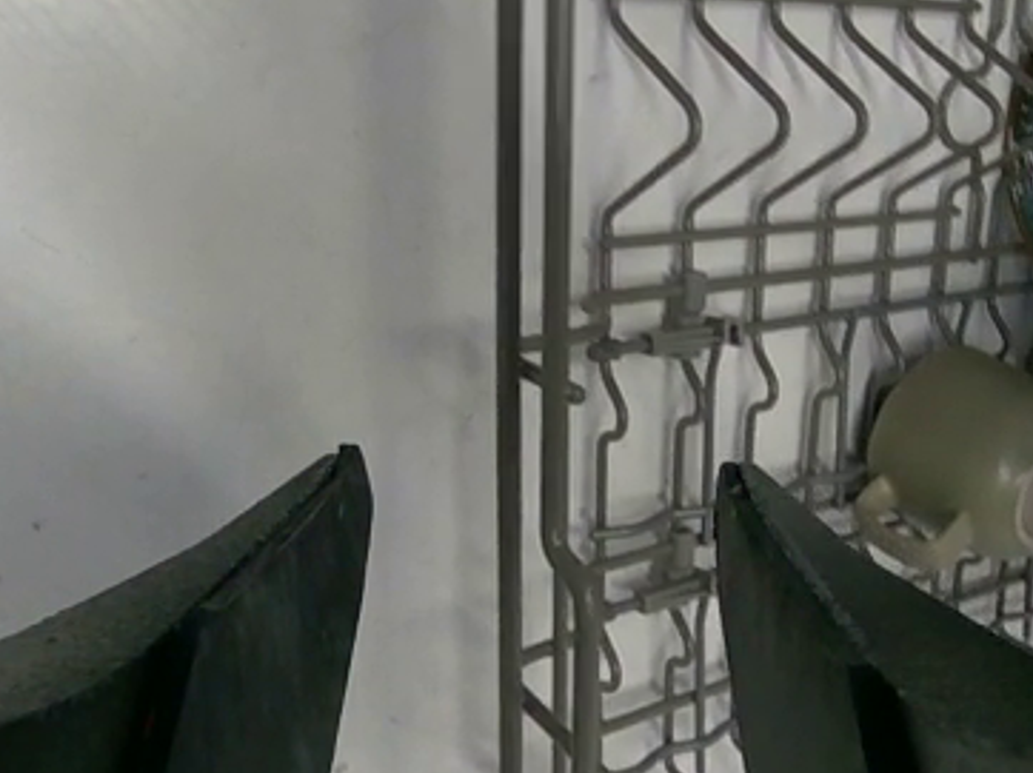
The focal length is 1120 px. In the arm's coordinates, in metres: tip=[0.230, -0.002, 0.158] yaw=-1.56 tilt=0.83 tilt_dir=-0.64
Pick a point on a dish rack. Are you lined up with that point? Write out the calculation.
Dish rack: pixel (509, 223)
Going straight down, the gripper lands at: (223, 288)
Error right in the picture ≈ 0.078 m
Error up in the picture ≈ 0.010 m
Picture right, in the arm's axes = (cos(yaw), sin(yaw)) = (cos(-1.56), sin(-1.56)) = (0.011, -1.000)
Picture up, in the arm's axes = (-sin(yaw), cos(yaw)) = (1.000, 0.011)
Move = error right × picture right + error up × picture up = 0.078 × (0.011, -1.000) + 0.010 × (1.000, 0.011) = (0.011, -0.078) m
New position = tip + move = (0.230, -0.002) + (0.011, -0.078) = (0.241, -0.080) m
Length of the move = √(0.011² + (-0.078)²) = 0.079 m
Lined up (within 0.02 m)? 0.079 ≥ 0.02, so no
